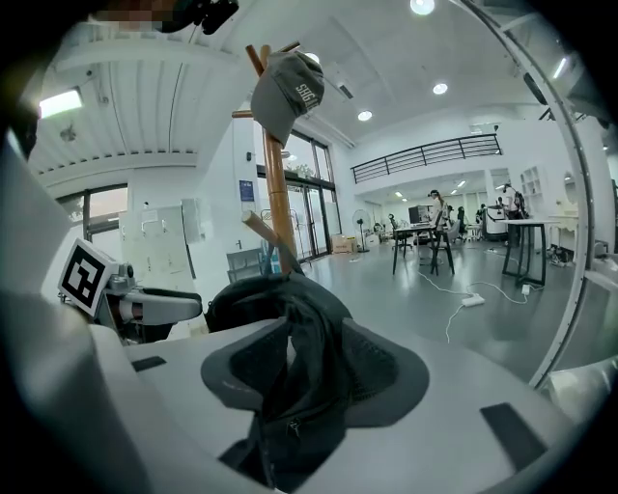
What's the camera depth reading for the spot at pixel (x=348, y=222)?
5.49m.

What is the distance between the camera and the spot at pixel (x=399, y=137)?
4.20m.

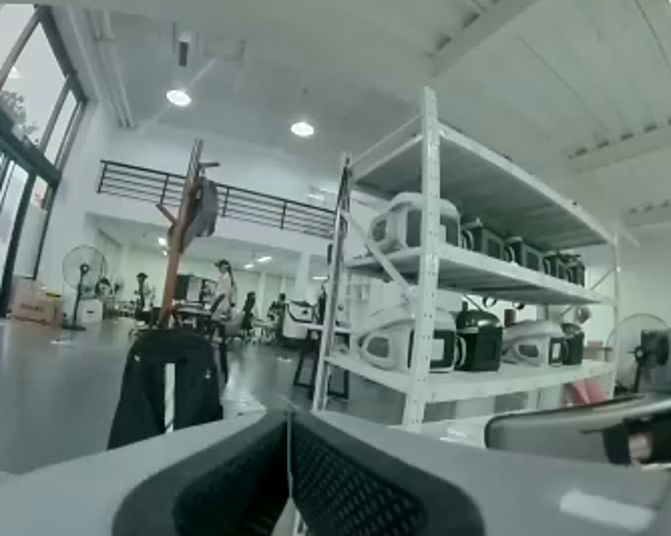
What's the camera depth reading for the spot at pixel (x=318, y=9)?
1.39m.

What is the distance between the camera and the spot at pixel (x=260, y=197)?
6.89m.

